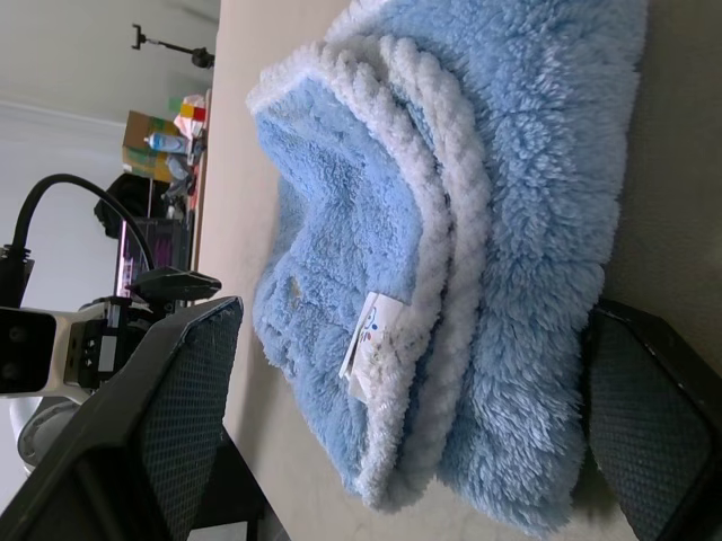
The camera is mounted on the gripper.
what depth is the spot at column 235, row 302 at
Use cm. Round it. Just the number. 10
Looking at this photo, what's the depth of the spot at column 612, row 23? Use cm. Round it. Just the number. 7
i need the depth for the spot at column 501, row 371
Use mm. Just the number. 79
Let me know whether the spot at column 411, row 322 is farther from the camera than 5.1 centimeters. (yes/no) Yes.
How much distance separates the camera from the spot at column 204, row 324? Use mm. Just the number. 80
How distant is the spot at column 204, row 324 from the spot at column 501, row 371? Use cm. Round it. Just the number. 5
